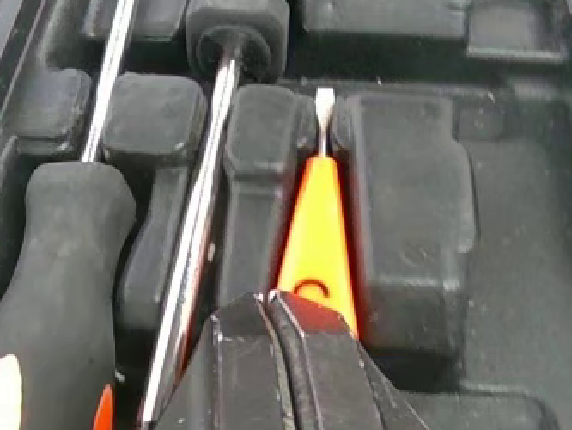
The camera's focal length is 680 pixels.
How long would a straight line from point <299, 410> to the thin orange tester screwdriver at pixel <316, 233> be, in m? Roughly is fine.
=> 0.03 meters
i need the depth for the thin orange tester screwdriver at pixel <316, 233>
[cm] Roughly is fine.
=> 11 centimeters
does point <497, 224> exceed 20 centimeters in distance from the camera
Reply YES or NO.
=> NO
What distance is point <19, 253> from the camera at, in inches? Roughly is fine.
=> 4 inches
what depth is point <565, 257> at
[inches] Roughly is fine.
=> 5 inches
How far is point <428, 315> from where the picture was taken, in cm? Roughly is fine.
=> 11 centimeters
